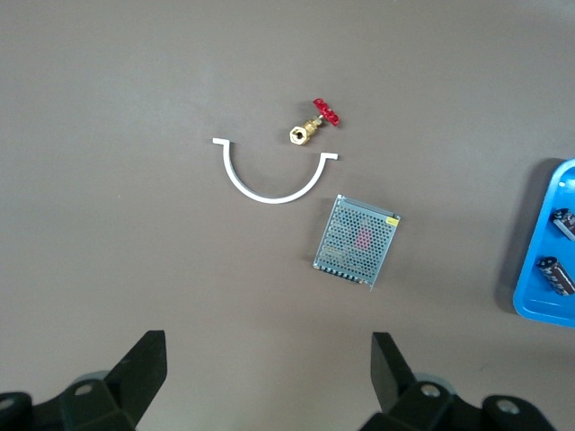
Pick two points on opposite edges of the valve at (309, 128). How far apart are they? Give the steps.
Real size: about 7.2 cm
Edge pixels: (295, 143), (330, 108)
Apparent size = sqrt((330 - 295)^2 + (143 - 108)^2) = 49 px
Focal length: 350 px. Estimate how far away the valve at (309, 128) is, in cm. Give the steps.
Distance from the camera = focal length * real size / apparent size = 350 * 7.2 / 49 = 51.4 cm
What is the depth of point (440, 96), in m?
0.541
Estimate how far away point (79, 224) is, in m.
0.606
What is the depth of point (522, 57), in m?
0.525
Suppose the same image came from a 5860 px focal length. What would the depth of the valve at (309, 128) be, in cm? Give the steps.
Distance from the camera = focal length * real size / apparent size = 5860 * 7.2 / 49 = 861.1 cm
